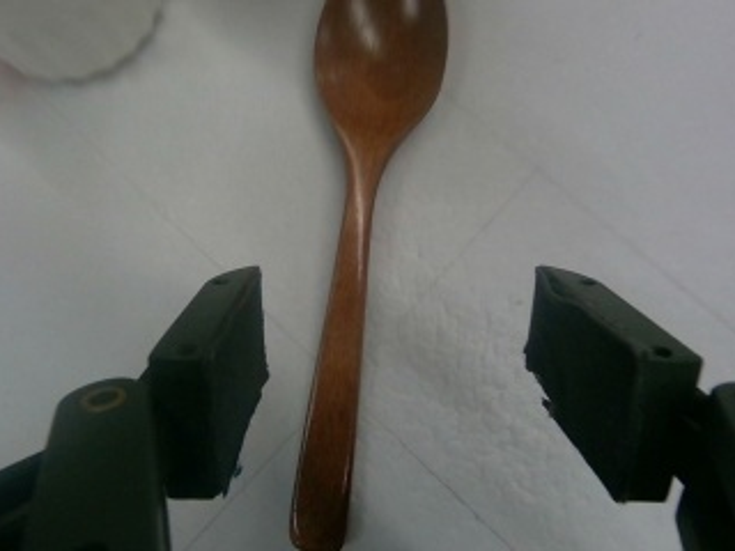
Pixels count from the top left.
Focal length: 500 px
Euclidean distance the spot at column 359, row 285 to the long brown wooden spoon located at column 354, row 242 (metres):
0.013
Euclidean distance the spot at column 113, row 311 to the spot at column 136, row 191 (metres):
0.039
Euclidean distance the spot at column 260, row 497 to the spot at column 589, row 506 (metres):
0.095
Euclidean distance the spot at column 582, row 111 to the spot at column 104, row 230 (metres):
0.160
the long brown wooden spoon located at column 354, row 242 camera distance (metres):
0.149
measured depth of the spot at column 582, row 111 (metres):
0.165
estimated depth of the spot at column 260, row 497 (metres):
0.144
